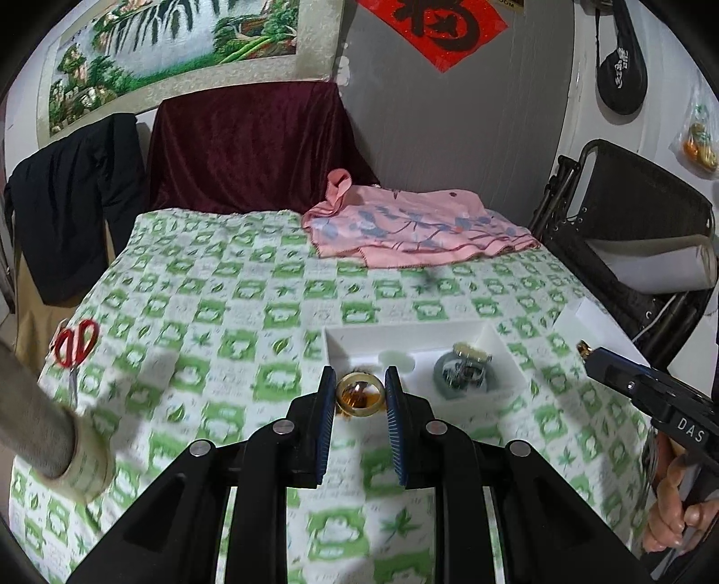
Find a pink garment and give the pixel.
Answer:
(418, 228)

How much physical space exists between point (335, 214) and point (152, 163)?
45.3cm

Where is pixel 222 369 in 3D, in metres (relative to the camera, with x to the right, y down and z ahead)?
(-0.140, 0.064, 0.249)

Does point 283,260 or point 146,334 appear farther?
point 283,260

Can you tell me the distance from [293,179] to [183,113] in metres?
0.305

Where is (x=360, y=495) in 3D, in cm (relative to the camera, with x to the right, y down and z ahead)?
(0.0, 14.6, 17.8)

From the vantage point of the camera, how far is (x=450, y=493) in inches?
2.04

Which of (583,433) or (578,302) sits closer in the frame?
(583,433)

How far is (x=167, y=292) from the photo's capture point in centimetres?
32.5

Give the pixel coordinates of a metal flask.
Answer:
[35,426]

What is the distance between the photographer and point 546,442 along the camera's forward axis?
21.4cm

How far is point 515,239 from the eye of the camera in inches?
22.12

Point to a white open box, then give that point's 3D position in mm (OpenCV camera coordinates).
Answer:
(500, 365), at (149, 64, 264)

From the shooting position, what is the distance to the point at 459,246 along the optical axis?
0.470 m

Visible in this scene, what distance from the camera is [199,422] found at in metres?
0.200

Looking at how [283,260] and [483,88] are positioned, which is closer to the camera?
[283,260]

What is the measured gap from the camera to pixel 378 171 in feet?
2.394

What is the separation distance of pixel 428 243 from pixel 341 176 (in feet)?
0.768

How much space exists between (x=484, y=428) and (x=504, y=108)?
0.880 m

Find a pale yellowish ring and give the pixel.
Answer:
(360, 408)

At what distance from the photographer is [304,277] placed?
14.99 inches
